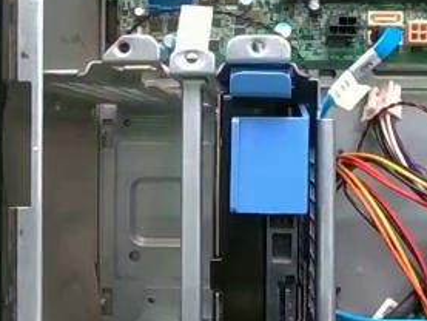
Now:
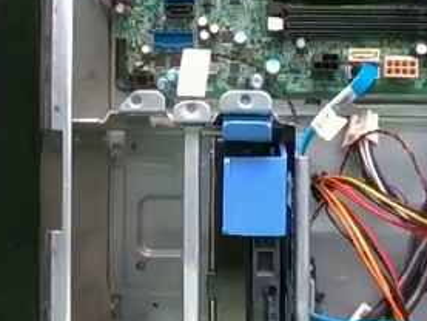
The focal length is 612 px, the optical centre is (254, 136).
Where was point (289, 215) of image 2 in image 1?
[310, 188]
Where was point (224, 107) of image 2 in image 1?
[231, 56]
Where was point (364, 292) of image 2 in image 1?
[387, 286]
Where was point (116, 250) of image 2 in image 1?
[106, 238]
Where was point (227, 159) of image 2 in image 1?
[235, 119]
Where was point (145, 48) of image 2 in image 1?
[139, 10]
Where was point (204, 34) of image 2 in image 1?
out of view
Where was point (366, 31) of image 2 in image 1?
out of view
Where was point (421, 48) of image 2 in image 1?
out of view
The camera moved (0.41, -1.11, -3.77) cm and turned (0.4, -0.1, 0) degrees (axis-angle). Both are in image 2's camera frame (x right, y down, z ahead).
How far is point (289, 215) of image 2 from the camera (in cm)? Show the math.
Match in image 1: (310, 188)
Lens distortion: small
With the camera's turn undone = (310, 188) rotated by (-0.4, 0.1, 0) degrees = (311, 192)
Parallax in y = 192 - 215 = -23 px
Pixels from centre = 192 - 136 = 56 px
Depth = (focal length * move down - pixels from centre * move ahead) / parallax = (612 * (-1.11) - 56 * (-3.77)) / (-23) = (-679.32 - (-211.12)) / (-23) = -468.2 / (-23) = 20.4 cm
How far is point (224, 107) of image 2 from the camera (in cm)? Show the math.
Match in image 1: (231, 56)
Lens distortion: small
With the camera's turn undone = (231, 56) rotated by (-0.4, 0.1, 0) degrees = (232, 60)
Parallax in y = 60 - 107 = -47 px
Pixels from centre = 60 - 136 = -76 px
Depth = (focal length * move down - pixels from centre * move ahead) / parallax = (612 * (-1.11) - (-76) * (-3.77)) / (-47) = (-679.32 - 286.52) / (-47) = -965.84 / (-47) = 20.5 cm
